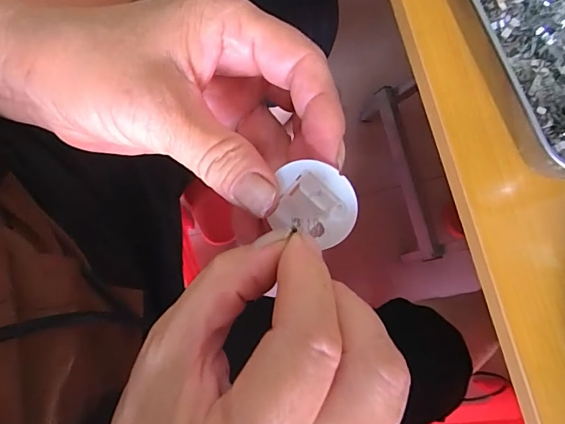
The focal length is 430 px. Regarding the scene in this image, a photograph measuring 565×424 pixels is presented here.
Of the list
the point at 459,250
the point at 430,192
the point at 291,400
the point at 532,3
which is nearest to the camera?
the point at 291,400

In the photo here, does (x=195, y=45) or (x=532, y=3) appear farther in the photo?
(x=532, y=3)

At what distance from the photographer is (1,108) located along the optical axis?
0.176 meters

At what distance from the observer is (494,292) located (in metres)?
0.241

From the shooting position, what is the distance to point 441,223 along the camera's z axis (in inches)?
29.55

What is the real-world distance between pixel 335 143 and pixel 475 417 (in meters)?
0.553

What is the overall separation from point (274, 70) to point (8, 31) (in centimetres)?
9.2

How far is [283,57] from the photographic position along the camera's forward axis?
0.496 ft

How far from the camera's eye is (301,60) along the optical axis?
0.152m

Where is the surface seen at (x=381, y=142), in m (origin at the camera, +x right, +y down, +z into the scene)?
(0.176, -0.124, 0.762)

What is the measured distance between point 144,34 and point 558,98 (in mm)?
220

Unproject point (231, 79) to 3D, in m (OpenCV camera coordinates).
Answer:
(-0.021, -0.054, 0.174)

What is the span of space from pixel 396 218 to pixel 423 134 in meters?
0.149

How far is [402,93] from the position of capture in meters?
0.692

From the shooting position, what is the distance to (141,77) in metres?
0.138

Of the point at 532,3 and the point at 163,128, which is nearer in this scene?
the point at 163,128

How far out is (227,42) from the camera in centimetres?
15.3

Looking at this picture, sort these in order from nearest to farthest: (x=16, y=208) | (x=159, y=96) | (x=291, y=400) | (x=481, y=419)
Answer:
(x=291, y=400) → (x=159, y=96) → (x=16, y=208) → (x=481, y=419)

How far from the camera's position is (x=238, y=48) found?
0.509 ft

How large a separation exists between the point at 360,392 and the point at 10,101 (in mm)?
166

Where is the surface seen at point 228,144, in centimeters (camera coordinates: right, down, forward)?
(-1.8, -2.3, 14.7)

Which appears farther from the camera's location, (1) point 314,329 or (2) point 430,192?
(2) point 430,192
